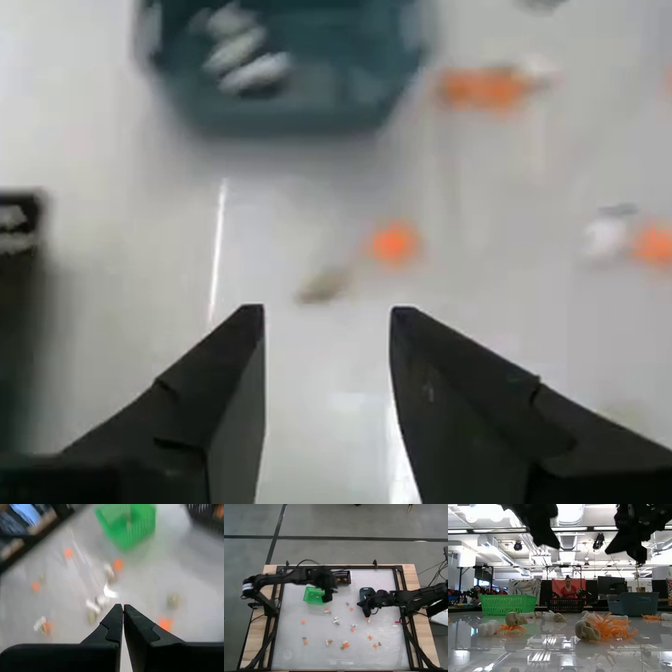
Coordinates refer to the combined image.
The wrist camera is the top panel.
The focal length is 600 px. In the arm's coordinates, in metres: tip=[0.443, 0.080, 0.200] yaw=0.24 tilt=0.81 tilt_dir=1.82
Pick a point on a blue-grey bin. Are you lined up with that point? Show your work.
Blue-grey bin: pixel (280, 30)
Spot straight below the gripper: (304, 451)
Offset right in the picture ≈ -0.009 m
Offset up in the picture ≈ 0.247 m
Picture right, in the arm's axes = (cos(yaw), sin(yaw)) = (cos(0.24), sin(0.24)) = (0.971, 0.238)
Picture up, in the arm's axes = (-sin(yaw), cos(yaw)) = (-0.238, 0.971)
Move = offset right · picture right + offset up · picture up = -0.009 · (0.971, 0.238) + 0.247 · (-0.238, 0.971) = (-0.068, 0.238) m
Target = tip + move = (0.443, 0.080) + (-0.068, 0.238) = (0.375, 0.318) m
Length of the move = √((-0.068)² + 0.238²) = 0.248 m
Lined up (within 0.02 m)? 0.248 ≥ 0.02, so no
